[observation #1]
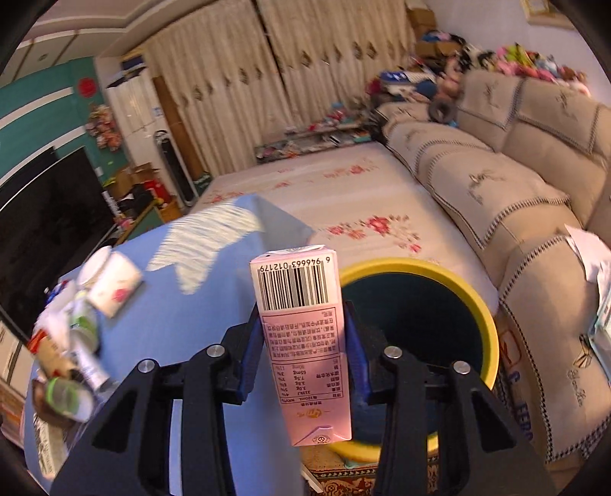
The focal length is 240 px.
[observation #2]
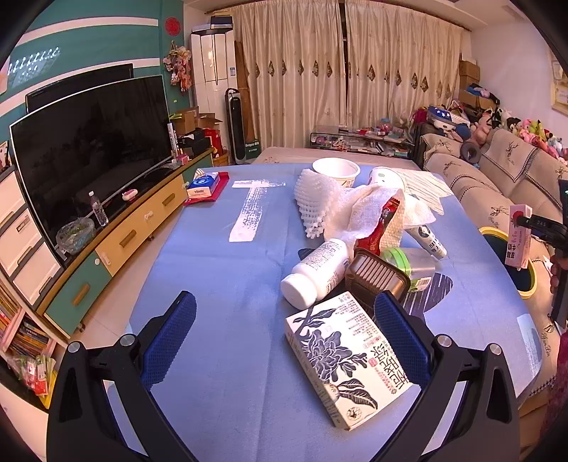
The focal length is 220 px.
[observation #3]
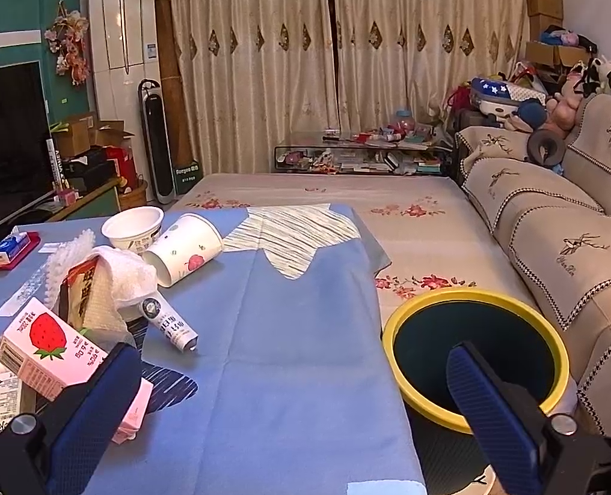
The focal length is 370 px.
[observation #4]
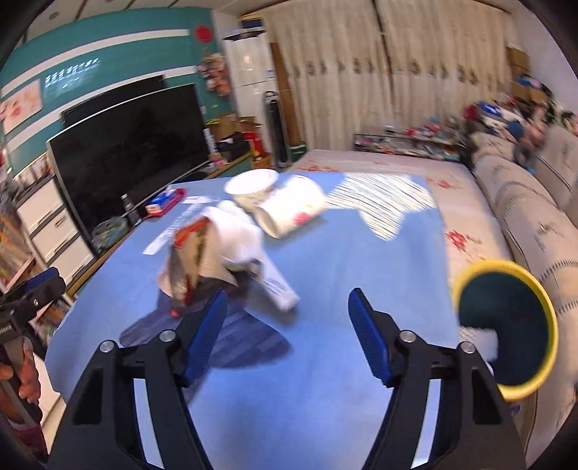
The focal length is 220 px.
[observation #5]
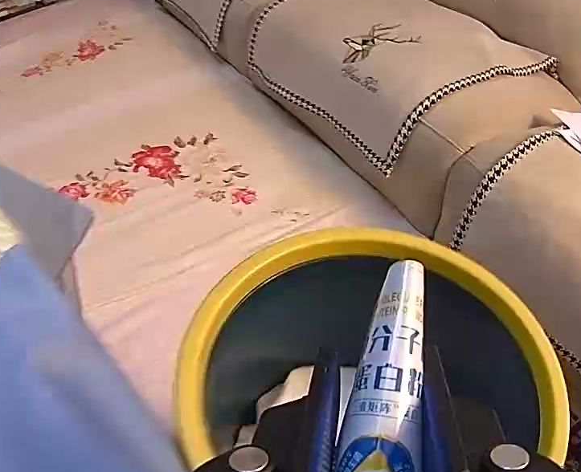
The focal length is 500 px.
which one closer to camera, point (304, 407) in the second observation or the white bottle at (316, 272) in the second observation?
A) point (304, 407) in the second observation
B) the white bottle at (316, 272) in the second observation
A)
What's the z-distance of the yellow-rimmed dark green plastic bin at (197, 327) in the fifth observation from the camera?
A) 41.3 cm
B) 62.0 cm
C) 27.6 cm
C)
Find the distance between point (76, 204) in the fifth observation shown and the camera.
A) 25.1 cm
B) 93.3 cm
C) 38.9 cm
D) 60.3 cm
C)
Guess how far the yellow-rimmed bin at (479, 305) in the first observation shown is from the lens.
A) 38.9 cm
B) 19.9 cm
B)
